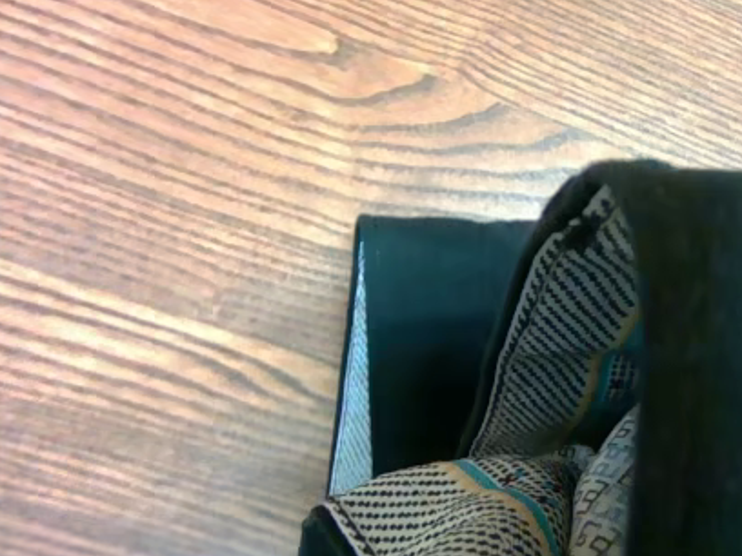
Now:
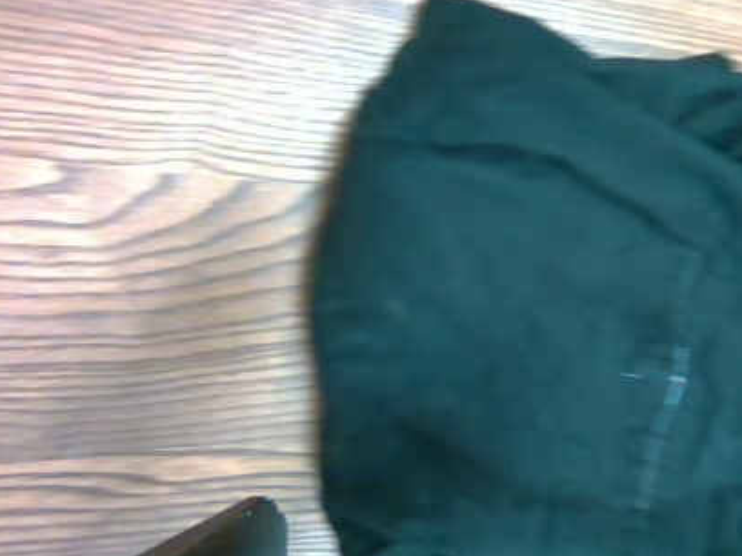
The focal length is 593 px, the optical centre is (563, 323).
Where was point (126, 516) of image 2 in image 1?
[254, 418]
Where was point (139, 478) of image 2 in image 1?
[284, 378]
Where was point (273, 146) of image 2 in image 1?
[539, 79]
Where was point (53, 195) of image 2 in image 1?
[323, 64]
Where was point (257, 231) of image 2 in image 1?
[496, 155]
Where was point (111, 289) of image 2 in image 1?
[337, 168]
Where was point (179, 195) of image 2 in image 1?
[434, 98]
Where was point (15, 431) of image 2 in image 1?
[190, 282]
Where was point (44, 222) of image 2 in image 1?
[304, 86]
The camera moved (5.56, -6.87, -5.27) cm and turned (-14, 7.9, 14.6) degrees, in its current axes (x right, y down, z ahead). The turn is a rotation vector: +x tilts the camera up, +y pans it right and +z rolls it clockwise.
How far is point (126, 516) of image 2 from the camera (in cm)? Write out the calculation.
Match in image 1: (254, 418)
Lens distortion: small
Corrected for the turn = (254, 418) rotated by (14, -7.9, -14.6) degrees = (170, 365)
Shift in y = 365 − 516 = -151 px
Pixels from centre = 365 − 323 = 42 px
Depth = (focal length × move down − pixels from centre × move ahead) / shift = (593 × (-6.87) − 42 × (-5.27)) / (-151) = (-4073.91 − (-221.34)) / (-151) = -3852.57 / (-151) = 25.5 cm
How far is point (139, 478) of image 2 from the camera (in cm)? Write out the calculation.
Match in image 1: (284, 378)
Lens distortion: small
Corrected for the turn = (284, 378) rotated by (14, -7.9, -14.6) degrees = (186, 317)
Shift in y = 317 − 478 = -161 px
Pixels from centre = 317 − 323 = -6 px
Depth = (focal length × move down − pixels from centre × move ahead) / shift = (593 × (-6.87) − (-6) × (-5.27)) / (-161) = (-4073.91 − 31.62) / (-161) = -4105.53 / (-161) = 25.5 cm
